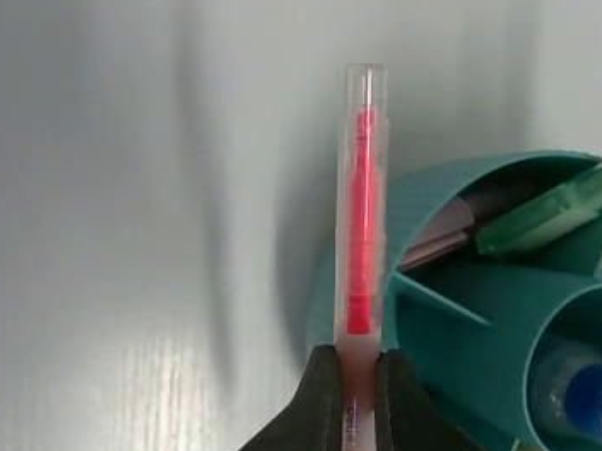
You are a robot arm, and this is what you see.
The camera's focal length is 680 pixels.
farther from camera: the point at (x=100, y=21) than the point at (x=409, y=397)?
yes
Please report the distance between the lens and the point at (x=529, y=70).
~32.9 cm
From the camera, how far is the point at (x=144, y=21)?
~27.8 cm
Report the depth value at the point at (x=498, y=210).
~26.4 cm
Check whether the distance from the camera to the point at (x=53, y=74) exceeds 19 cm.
yes
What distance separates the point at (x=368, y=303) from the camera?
~13.6 cm
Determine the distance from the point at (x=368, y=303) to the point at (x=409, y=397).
~3.0 cm
